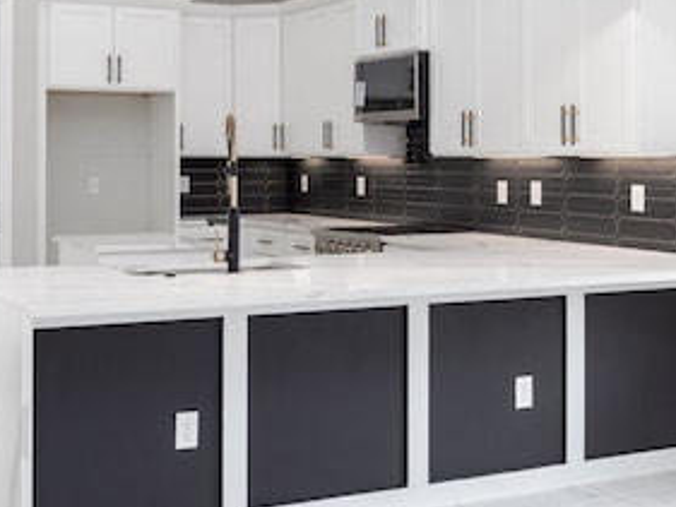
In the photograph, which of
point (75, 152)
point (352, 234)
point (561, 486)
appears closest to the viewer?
point (561, 486)

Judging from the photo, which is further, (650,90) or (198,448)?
(650,90)

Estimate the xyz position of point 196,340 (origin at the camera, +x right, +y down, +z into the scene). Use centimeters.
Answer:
(-47, 28, 364)

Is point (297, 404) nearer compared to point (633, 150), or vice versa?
point (297, 404)

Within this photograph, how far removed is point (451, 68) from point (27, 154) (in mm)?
2709

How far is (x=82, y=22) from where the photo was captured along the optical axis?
22.2 ft

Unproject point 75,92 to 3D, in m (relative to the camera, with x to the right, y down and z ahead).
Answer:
(-1.79, -1.10, 7.31)

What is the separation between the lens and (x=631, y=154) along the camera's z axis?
4725mm

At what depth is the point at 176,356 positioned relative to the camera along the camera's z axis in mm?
3615

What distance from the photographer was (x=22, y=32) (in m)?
6.53

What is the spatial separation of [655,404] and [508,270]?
1.06 metres

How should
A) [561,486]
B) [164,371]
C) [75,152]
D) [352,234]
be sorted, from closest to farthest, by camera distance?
1. [164,371]
2. [561,486]
3. [352,234]
4. [75,152]

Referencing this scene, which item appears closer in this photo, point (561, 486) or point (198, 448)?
point (198, 448)

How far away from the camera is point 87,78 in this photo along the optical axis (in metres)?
6.83

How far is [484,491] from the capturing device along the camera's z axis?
14.0 ft

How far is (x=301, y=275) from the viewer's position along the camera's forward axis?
3.80m

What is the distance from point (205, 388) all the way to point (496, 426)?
3.99 ft

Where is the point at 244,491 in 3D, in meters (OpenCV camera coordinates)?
(-0.32, 0.80, 3.77)

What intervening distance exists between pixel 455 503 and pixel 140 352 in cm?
139

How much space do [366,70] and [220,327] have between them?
9.48 feet

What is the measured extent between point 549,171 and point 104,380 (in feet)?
9.53

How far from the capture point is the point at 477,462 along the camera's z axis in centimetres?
424

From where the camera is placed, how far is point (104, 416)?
3.49 meters
